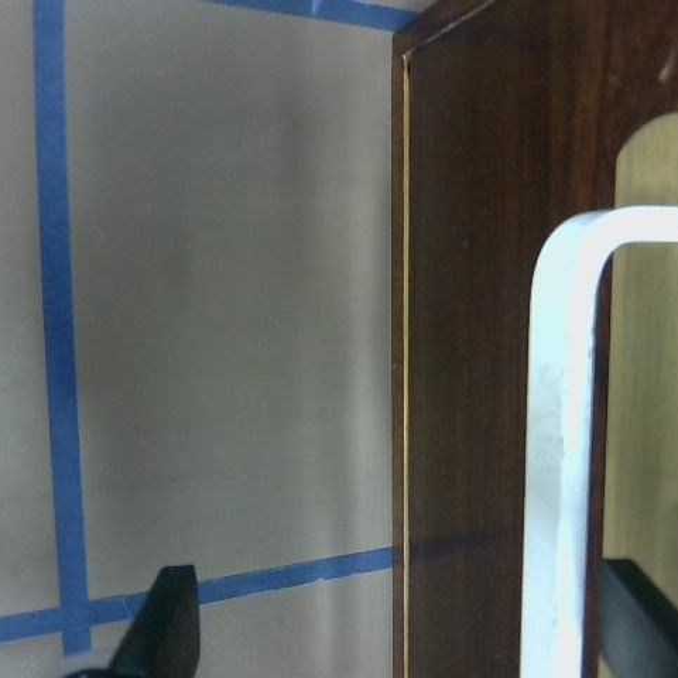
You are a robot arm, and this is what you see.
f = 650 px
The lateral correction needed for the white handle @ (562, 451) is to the right.
